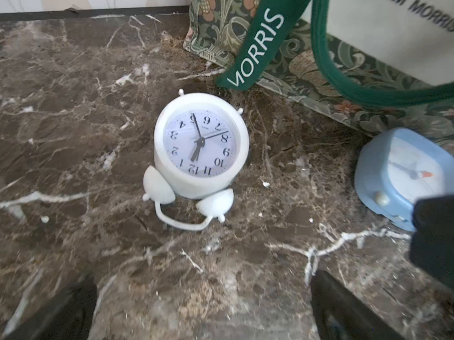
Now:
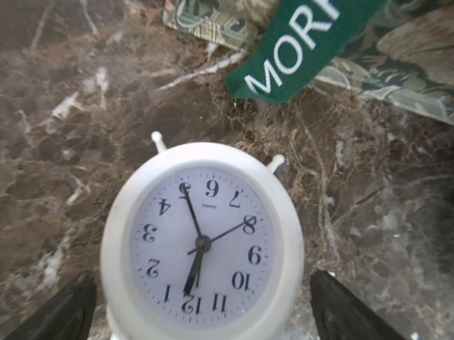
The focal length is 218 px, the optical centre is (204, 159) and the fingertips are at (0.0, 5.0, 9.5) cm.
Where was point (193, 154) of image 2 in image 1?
[199, 99]
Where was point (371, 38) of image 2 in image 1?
[285, 64]
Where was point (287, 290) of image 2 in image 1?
[240, 165]
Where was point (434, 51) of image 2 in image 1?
[311, 72]
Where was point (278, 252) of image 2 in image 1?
[237, 151]
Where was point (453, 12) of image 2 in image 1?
[310, 53]
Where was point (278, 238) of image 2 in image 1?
[237, 142]
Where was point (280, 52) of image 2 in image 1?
[243, 66]
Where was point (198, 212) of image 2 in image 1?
[200, 128]
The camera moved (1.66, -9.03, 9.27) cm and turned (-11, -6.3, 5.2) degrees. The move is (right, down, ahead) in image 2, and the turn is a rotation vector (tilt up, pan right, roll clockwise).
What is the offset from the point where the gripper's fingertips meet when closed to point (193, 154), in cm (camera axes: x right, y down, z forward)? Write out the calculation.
Match in image 1: (199, 99)
Lens distortion: small, but non-square pixels can throw off triangulation
Estimated depth ≈ 10.1 cm
Right of the camera = (x - centre x) × depth / focal length = (193 - 204) × 10.1 / 218 = -0.5 cm
Down from the camera = (y - centre y) × depth / focal length = (154 - 159) × 10.1 / 218 = -0.2 cm
From the fingertips = (right, down, depth) - fingertips = (-0.5, -0.2, 10.1) - (0.0, 5.0, 9.5) = (-0.5, -5.2, 0.6) cm
If I closed now, would that point be between the fingertips? no
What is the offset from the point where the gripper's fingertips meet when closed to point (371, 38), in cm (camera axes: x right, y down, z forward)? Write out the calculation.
Match in image 1: (285, 64)
Lens distortion: small
Corrected for the turn = (285, 64) rotated by (11, 6.3, -5.2) degrees = (313, -8)
Shift in x = 313 - 371 = -58 px
Pixels from centre = 313 - 204 = 109 px
Depth = (focal length × move right - pixels from centre × move ahead) / shift = (218 × 1.66 - 109 × 9.27) / (-58) = (361.88 - 1010.43) / (-58) = -648.55 / (-58) = 11.2 cm
Right of the camera ≈ 8.6 cm
Down from the camera ≈ -5.9 cm
From the fingertips = (right, down, depth) - fingertips = (8.6, -5.9, 11.2) - (0.0, 5.0, 9.5) = (8.6, -10.9, 1.7) cm
If I closed now, would that point be between the fingertips? no
